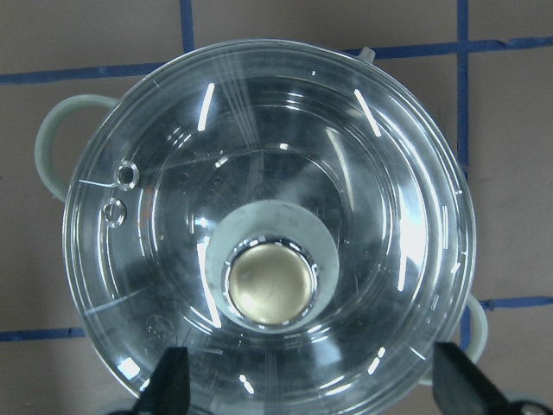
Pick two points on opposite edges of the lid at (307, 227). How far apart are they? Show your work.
Real span ~ 23.8 cm
Edges: (65, 227), (473, 227)
Span in pixels = 473 - 65 = 408 px
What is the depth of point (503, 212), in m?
0.371
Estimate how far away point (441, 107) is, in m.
0.358
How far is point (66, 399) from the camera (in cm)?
39.5
